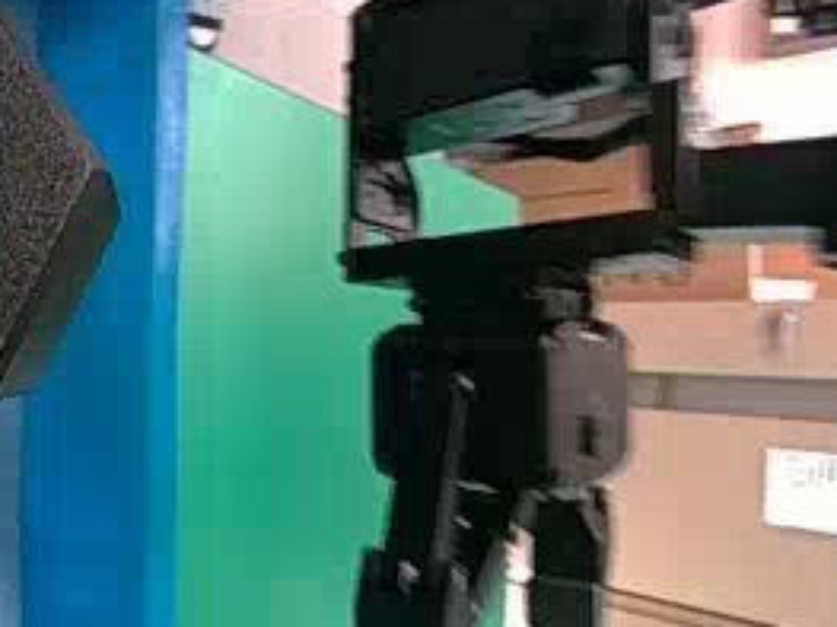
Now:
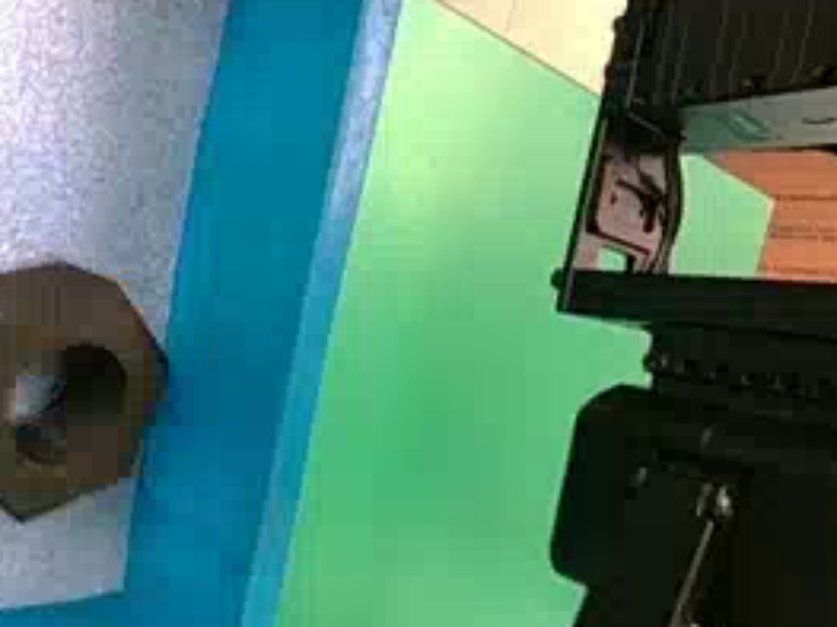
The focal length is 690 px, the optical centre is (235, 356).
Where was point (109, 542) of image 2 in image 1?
[3, 591]
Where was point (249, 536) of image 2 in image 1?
[140, 540]
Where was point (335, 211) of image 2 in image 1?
[164, 237]
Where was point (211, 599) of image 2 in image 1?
[114, 611]
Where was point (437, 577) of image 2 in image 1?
[314, 567]
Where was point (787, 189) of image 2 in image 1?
[531, 191]
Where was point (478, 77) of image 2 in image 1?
[263, 119]
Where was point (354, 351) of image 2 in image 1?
[201, 370]
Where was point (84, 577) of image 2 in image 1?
out of view
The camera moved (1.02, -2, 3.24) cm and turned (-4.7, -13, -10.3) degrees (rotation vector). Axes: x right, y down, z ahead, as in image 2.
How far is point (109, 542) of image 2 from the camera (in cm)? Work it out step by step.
In image 1: (3, 591)
Lens distortion: small
With the camera's turn undone = (3, 591) rotated by (4.7, 13, 10.3) degrees = (140, 491)
Disparity in y = 491 - 542 = -51 px
Pixels from centre = 491 - 356 = 135 px
Depth = (focal length * move down - pixels from centre * move ahead) / disparity = (690 * (-2) - 135 * 3.24) / (-51) = (-1380 - 437.4) / (-51) = -1817.4 / (-51) = 35.6 cm
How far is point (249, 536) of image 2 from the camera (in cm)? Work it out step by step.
In image 1: (140, 540)
Lens distortion: small
With the camera's turn undone = (140, 540) rotated by (4.7, 13, 10.3) degrees = (271, 474)
Disparity in y = 474 - 536 = -62 px
Pixels from centre = 474 - 356 = 118 px
Depth = (focal length * move down - pixels from centre * move ahead) / disparity = (690 * (-2) - 118 * 3.24) / (-62) = (-1380 - 382.32) / (-62) = -1762.32 / (-62) = 28.4 cm
